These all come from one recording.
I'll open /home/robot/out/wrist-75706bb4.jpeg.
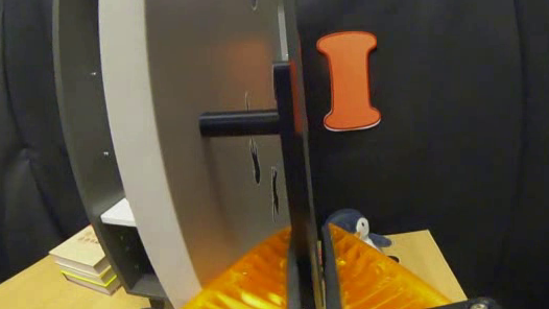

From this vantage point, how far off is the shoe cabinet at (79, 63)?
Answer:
approx. 469 millimetres
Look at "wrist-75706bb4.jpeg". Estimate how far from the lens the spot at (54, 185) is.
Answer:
approx. 1101 millimetres
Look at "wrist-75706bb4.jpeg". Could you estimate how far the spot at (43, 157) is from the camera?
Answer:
approx. 1069 millimetres
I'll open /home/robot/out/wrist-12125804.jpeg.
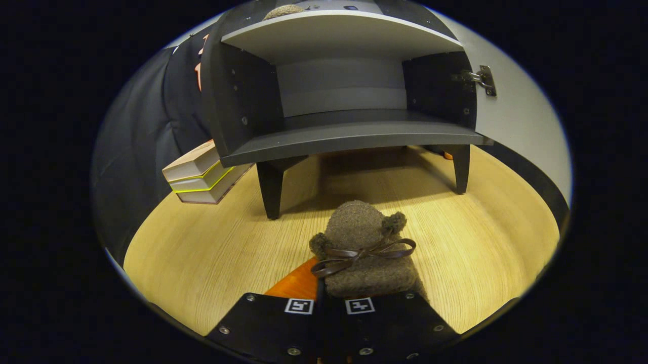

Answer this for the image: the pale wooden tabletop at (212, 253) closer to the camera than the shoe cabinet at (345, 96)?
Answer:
yes
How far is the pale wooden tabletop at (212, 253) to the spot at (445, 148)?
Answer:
approx. 407 millimetres
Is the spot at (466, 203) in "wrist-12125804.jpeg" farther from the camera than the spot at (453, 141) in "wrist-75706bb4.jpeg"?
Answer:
no
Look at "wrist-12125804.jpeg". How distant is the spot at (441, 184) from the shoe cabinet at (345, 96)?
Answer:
approx. 324 millimetres
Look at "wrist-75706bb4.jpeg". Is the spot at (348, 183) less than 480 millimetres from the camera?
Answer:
no
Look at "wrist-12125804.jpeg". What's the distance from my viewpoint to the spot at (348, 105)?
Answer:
approx. 371 millimetres
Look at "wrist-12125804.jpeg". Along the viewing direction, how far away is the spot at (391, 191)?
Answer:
approx. 253 millimetres
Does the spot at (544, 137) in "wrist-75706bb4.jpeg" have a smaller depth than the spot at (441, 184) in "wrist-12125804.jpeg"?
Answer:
no
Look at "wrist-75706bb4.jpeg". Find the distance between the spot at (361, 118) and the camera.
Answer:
approx. 885 millimetres
